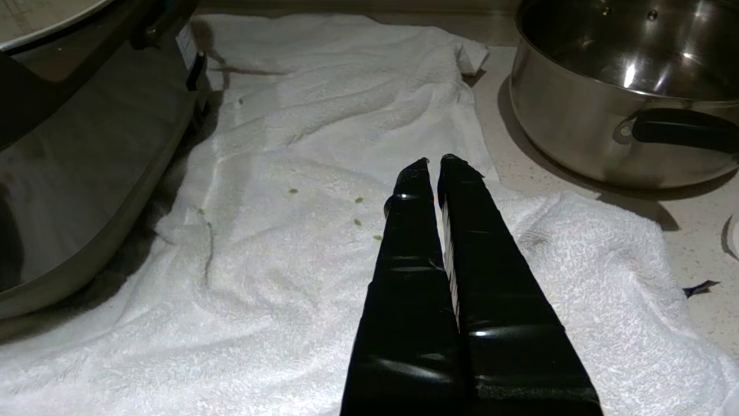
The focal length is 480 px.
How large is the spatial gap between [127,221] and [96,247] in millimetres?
33

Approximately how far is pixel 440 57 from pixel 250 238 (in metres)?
0.309

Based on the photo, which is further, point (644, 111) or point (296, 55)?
point (296, 55)

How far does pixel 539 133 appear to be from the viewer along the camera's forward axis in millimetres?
428

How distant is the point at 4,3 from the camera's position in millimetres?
476

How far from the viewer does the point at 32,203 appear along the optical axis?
11.54 inches

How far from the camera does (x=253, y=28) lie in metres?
0.651

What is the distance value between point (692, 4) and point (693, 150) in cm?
21.6

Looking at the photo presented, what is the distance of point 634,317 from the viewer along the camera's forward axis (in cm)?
26.0

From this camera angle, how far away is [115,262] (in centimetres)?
39.8

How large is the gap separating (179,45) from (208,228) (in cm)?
16.6

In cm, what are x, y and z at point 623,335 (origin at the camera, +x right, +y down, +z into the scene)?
(14.0, 7.1, 25.7)

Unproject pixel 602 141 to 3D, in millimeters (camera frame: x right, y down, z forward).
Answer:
(191, -54, 381)

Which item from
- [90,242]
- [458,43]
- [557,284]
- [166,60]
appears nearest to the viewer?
[557,284]

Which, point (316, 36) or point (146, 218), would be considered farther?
point (316, 36)

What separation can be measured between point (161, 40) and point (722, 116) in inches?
16.71

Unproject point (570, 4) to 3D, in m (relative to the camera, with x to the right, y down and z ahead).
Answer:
(0.211, -0.215, 0.487)

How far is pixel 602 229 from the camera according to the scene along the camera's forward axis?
281 mm

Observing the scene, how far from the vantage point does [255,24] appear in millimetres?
656

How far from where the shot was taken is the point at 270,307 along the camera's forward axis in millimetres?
351

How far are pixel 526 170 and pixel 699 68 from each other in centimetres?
22.2

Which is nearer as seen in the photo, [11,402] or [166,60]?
[11,402]

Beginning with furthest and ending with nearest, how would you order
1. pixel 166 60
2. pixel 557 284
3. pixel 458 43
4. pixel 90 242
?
pixel 458 43, pixel 166 60, pixel 90 242, pixel 557 284
